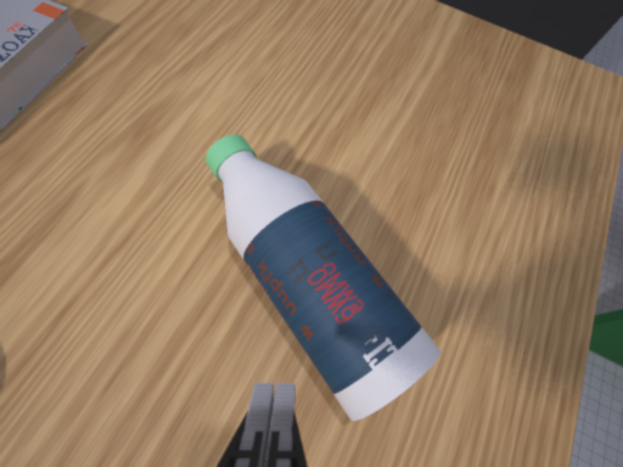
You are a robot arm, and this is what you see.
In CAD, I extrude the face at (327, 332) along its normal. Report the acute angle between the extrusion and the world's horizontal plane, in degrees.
52

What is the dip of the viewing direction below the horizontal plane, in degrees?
66

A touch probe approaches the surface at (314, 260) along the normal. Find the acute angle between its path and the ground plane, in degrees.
83

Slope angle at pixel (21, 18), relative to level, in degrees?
0

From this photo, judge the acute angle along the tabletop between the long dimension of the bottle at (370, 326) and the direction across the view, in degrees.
54

